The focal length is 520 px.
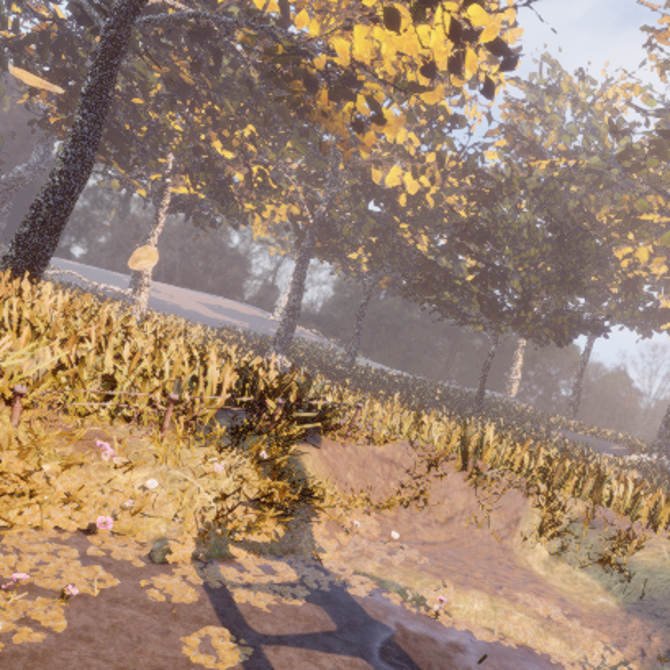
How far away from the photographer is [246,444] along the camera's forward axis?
9.18 m

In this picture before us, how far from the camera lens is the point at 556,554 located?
1038cm

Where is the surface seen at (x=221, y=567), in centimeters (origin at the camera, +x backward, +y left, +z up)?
(-685, 147, -312)

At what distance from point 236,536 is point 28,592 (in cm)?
283

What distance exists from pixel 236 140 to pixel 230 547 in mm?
39564

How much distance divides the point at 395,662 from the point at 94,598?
10.7ft

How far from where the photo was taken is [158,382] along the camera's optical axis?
9.95m

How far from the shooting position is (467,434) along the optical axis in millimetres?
12563

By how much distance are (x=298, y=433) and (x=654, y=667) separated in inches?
280

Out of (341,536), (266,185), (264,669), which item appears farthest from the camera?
(266,185)

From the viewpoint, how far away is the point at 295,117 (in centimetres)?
3861

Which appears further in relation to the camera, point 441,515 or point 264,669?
point 441,515

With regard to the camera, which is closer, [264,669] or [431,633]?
[264,669]

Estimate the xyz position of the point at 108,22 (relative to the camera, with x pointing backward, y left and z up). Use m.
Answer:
(-19.73, 7.06, 9.88)

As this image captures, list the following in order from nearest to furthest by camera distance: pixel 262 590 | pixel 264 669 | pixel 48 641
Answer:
pixel 48 641 < pixel 264 669 < pixel 262 590

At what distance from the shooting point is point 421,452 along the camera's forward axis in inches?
497

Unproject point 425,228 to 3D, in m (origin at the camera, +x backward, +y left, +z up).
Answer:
(-47.13, -8.25, 9.03)

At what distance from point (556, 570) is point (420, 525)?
3020 mm

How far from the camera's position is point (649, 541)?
10037 mm

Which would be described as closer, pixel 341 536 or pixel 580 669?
pixel 580 669

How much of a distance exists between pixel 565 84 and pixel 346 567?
61251 mm

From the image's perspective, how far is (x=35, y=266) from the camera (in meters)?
18.6

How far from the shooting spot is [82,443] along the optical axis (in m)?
7.77
